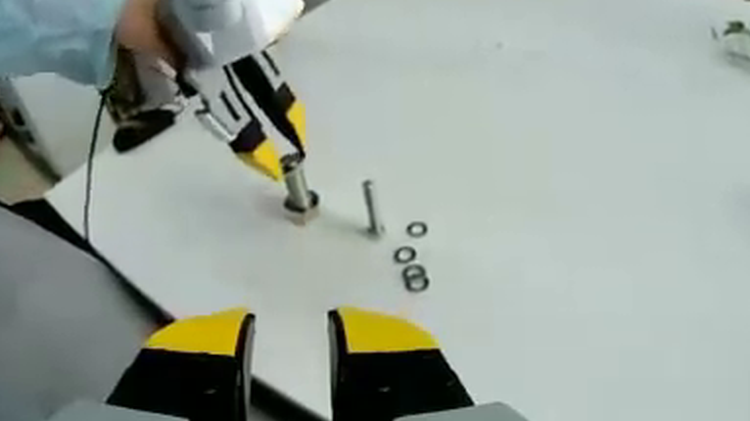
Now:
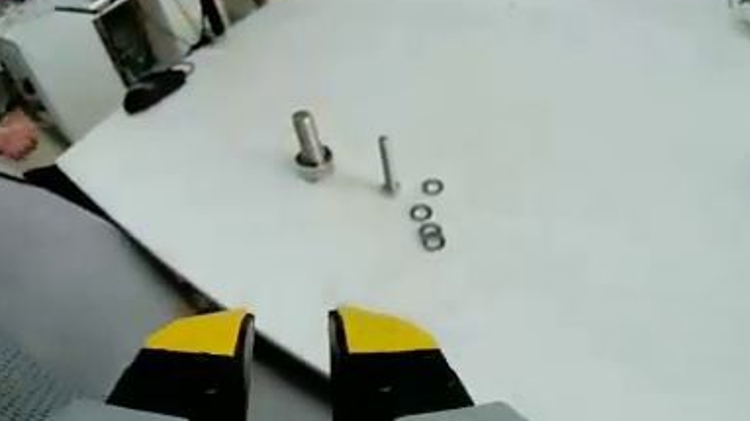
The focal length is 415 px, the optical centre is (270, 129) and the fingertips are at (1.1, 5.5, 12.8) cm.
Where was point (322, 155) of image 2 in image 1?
[309, 200]
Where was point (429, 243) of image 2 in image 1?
[413, 284]
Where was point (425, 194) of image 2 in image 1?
[410, 237]
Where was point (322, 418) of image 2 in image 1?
out of view
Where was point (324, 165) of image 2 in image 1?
[311, 209]
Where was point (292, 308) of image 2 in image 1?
[282, 350]
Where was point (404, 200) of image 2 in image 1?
[388, 243]
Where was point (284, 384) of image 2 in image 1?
out of view
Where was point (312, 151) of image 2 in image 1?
[300, 197]
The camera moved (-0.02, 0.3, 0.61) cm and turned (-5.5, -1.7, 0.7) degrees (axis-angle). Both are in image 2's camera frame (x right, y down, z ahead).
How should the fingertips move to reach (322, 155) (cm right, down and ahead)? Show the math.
Same point in image 1: (309, 200)
Lens distortion: small
Without the rotation = (309, 200) rotated by (5.5, 1.7, -0.7) degrees = (322, 159)
Parallax in y = 159 - 155 = 4 px, too small to triangulate
Depth by eye ≈ 38.9 cm
Right of the camera = (x - centre x) · depth / focal length = (322 - 270) · 38.9 / 415 = 4.9 cm
Down from the camera = (y - centre y) · depth / focal length = (155 - 129) · 38.9 / 415 = 2.4 cm
From the fingertips = (right, down, depth) - fingertips = (4.9, 2.4, 38.9) - (1.1, 5.5, 12.8) = (3.8, -3.1, 26.1) cm
Is that point where the fingertips would close? no
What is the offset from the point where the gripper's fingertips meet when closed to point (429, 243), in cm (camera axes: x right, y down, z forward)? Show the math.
Same point in image 1: (413, 284)
Lens distortion: too large to triangulate
Depth by eye ≈ 29.6 cm
Right of the camera ≈ 12.3 cm
Down from the camera ≈ 8.8 cm
From the fingertips = (right, down, depth) - fingertips = (12.3, 8.8, 29.6) - (1.1, 5.5, 12.8) = (11.2, 3.3, 16.8) cm
Is that point where the fingertips would close? no
